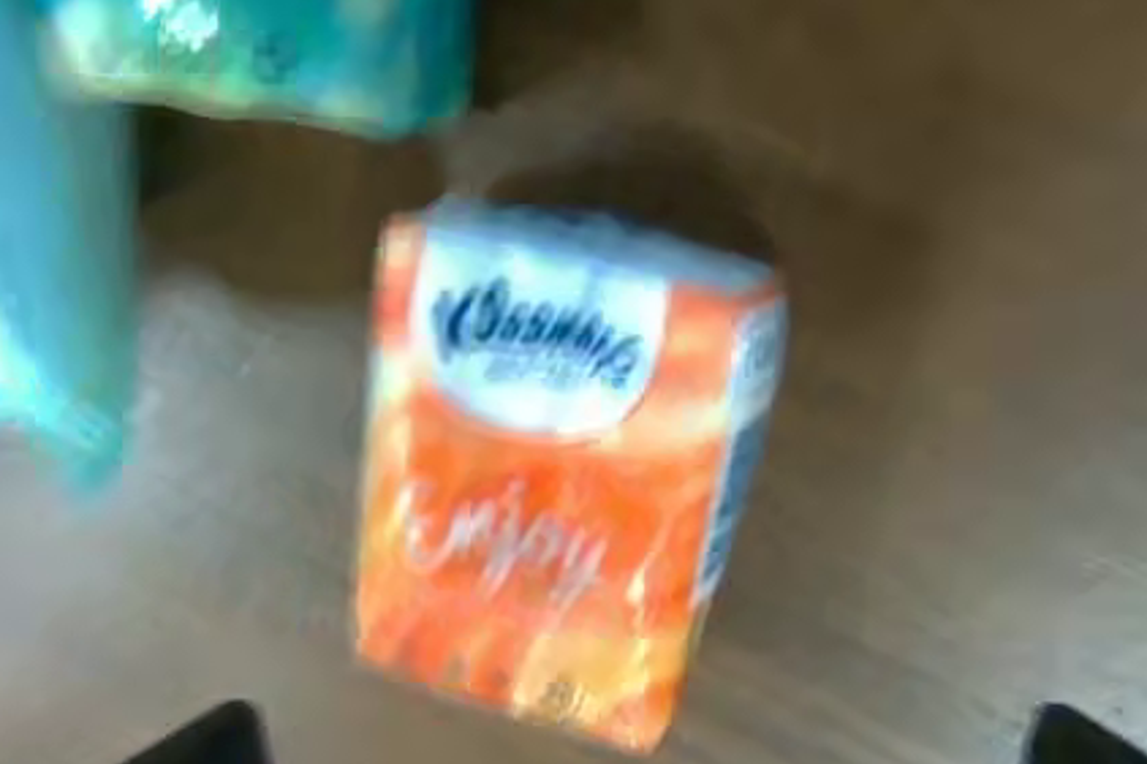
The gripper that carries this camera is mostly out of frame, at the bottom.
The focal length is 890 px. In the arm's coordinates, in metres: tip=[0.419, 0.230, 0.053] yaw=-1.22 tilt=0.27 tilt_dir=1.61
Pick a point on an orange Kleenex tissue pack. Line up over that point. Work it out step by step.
Orange Kleenex tissue pack: pixel (563, 474)
Spot straight below the gripper: (696, 598)
Gap right in the picture ≈ -0.018 m
Gap up in the picture ≈ 0.018 m
Picture right, in the arm's axes = (cos(yaw), sin(yaw)) = (cos(-1.22), sin(-1.22)) = (0.344, -0.939)
Picture up, in the arm's axes = (-sin(yaw), cos(yaw)) = (0.939, 0.344)
Move = gap right × picture right + gap up × picture up = -0.018 × (0.344, -0.939) + 0.018 × (0.939, 0.344) = (0.011, 0.023) m
New position = tip + move = (0.419, 0.230) + (0.011, 0.023) = (0.430, 0.253) m
Length of the move = √(0.011² + 0.023²) = 0.025 m
Lined up before the move (within 0.02 m)? 0.025 ≥ 0.02, so no
